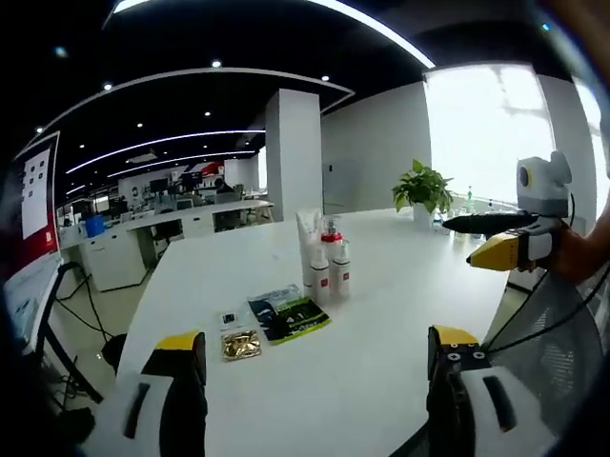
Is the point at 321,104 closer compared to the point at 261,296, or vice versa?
the point at 261,296

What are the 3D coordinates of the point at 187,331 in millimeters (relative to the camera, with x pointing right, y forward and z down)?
(-238, 293, 172)

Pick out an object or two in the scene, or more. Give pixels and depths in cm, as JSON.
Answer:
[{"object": "table", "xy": [400, 286], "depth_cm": 43.9}]

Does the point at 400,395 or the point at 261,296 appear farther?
the point at 261,296

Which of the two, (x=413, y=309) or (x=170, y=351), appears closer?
(x=170, y=351)

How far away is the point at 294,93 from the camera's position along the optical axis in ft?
7.94

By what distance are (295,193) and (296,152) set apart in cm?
61.0

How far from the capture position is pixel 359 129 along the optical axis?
9.644ft

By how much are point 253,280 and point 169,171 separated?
20.280 ft

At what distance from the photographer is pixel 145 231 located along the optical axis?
84.67 inches

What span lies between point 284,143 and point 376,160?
1.41 meters

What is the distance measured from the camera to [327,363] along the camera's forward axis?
248 mm

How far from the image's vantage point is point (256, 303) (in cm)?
39.4

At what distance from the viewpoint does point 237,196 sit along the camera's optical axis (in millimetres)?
3421

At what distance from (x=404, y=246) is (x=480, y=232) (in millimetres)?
527

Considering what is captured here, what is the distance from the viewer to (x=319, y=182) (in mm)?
3033

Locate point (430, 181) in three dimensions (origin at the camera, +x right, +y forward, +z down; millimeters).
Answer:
(657, 968, -333)

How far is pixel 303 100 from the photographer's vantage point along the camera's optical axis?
2.51 metres
